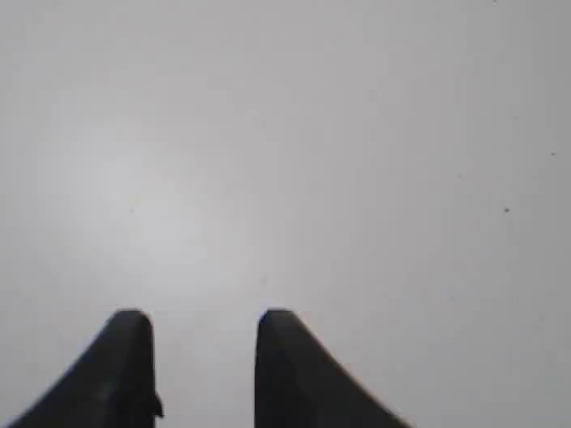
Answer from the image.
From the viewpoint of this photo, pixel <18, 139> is 31.2 cm away.
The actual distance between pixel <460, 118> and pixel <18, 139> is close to 19.1 cm.
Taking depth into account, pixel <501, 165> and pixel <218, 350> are 13.7 cm apart.
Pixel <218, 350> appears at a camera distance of 28.4 cm.
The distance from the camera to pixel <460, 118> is 31.5 cm.
